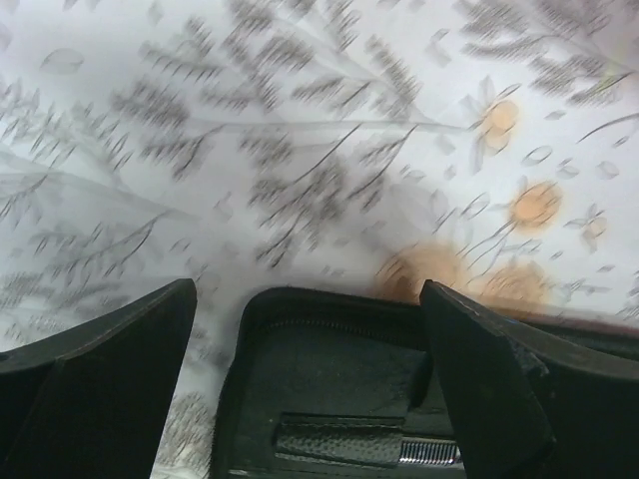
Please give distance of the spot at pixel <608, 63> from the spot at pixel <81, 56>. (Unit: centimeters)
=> 18.2 cm or so.
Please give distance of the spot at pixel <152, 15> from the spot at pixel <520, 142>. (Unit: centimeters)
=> 13.5 cm or so.
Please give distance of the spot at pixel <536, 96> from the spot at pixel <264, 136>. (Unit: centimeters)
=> 10.0 cm or so.
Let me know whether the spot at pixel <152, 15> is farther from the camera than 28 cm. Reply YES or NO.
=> NO.
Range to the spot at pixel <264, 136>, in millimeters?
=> About 136 mm from the camera.
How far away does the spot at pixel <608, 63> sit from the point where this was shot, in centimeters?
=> Maybe 14.0 cm.
